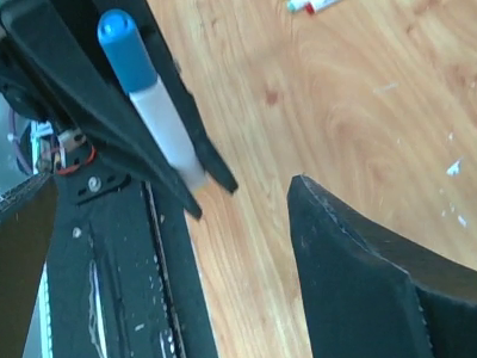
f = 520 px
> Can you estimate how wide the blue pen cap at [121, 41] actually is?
1.3 centimeters
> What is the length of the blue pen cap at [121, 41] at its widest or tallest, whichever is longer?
3.0 centimeters
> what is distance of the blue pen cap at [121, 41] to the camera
16.2 centimeters
